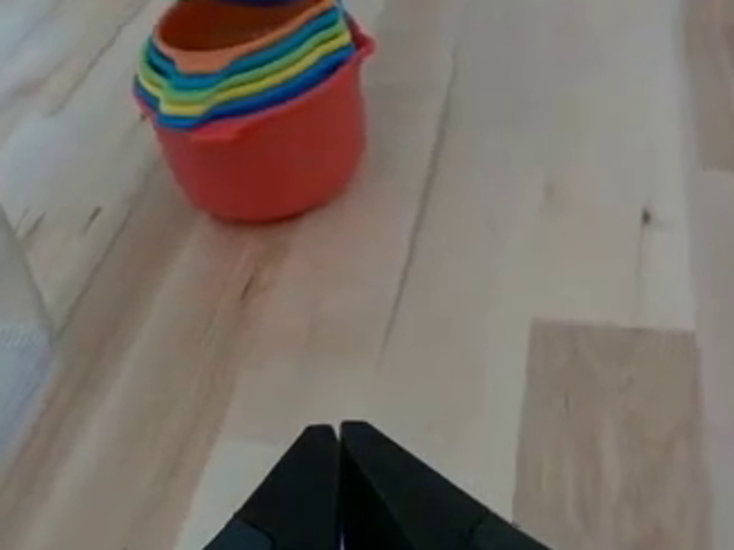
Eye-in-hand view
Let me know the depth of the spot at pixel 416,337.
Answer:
0.232 metres
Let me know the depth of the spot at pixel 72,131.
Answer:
0.348 metres
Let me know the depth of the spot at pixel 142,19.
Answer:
0.427 metres
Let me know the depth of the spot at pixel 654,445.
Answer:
0.197 metres
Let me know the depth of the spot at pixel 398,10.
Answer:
0.385 metres
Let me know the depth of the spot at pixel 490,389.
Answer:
0.215 metres
